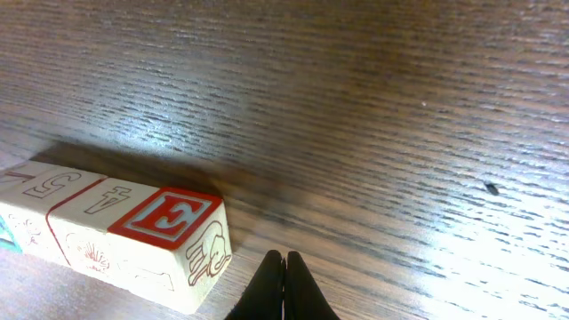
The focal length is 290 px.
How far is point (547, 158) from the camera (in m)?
0.069
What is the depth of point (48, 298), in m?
0.236
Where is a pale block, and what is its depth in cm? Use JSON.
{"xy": [169, 238], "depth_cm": 9.3}
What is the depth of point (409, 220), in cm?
8.9
